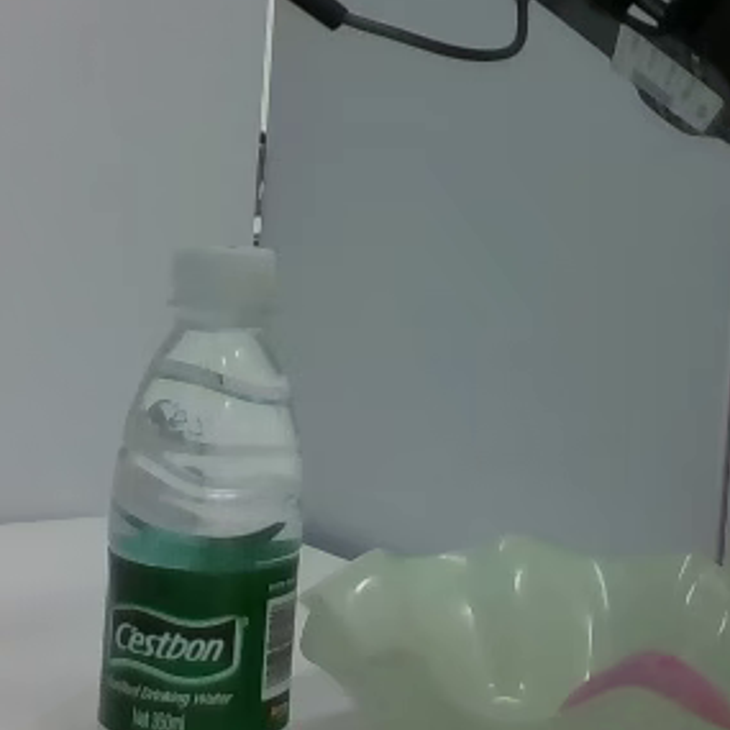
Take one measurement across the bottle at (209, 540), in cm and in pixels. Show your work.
True size: about 5.8 cm
Edge pixels: (108, 535), (297, 546)
Apparent size = sqrt((297 - 108)^2 + (546 - 535)^2) = 189 px
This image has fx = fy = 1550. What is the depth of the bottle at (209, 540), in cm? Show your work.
Depth = focal length * true size / apparent size = 1550 * 5.8 / 189 = 47.6 cm
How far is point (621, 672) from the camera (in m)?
0.503
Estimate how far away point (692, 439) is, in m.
0.670
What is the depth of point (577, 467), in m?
0.729
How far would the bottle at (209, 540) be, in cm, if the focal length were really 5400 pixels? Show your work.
Depth = focal length * true size / apparent size = 5400 * 5.8 / 189 = 165.7 cm
